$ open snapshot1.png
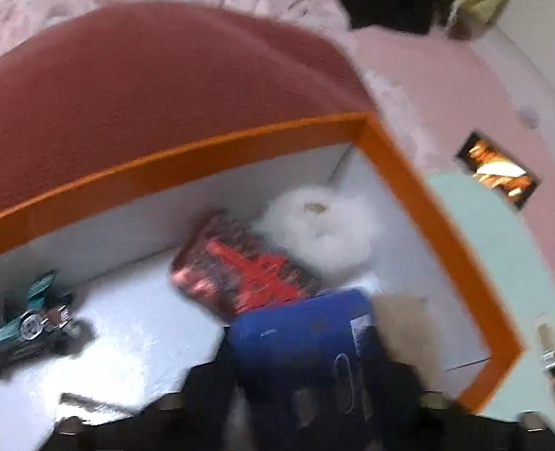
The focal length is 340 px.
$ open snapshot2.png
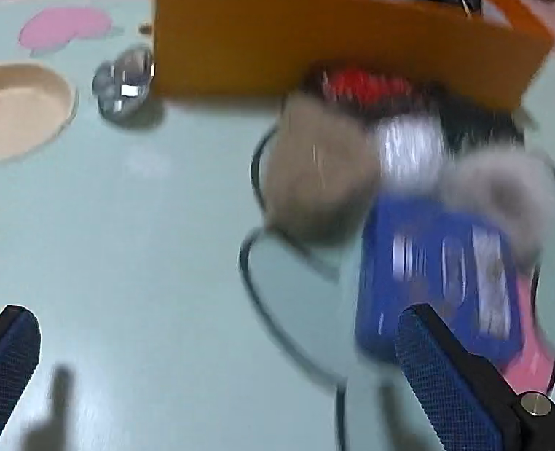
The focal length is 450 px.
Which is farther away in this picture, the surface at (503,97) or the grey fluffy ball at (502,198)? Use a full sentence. Of the surface at (503,97) and the grey fluffy ball at (502,198), the one with the larger depth is the surface at (503,97).
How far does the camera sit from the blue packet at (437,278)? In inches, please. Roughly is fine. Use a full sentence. The z-distance from the camera to the blue packet at (437,278) is 6 in.
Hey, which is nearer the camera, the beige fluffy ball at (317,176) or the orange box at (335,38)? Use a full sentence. Weighing the beige fluffy ball at (317,176) against the orange box at (335,38) for camera distance, the nearer is the beige fluffy ball.
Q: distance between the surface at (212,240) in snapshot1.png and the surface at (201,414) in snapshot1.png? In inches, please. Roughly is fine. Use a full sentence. The surface at (212,240) in snapshot1.png and the surface at (201,414) in snapshot1.png sit about 3 in from each other.
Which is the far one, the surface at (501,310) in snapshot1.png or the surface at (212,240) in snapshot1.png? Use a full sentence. Seen from the camera, of the surface at (501,310) in snapshot1.png and the surface at (212,240) in snapshot1.png the further one is the surface at (212,240) in snapshot1.png.
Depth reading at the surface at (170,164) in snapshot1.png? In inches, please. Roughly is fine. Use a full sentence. The surface at (170,164) in snapshot1.png sits 4 in from the camera.
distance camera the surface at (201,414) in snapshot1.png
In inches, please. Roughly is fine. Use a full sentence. The distance from the camera to the surface at (201,414) in snapshot1.png is 3 in.
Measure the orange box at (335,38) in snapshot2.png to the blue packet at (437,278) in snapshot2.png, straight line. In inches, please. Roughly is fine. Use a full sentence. A string stretched from the orange box at (335,38) in snapshot2.png to the blue packet at (437,278) in snapshot2.png would measure 5 in.
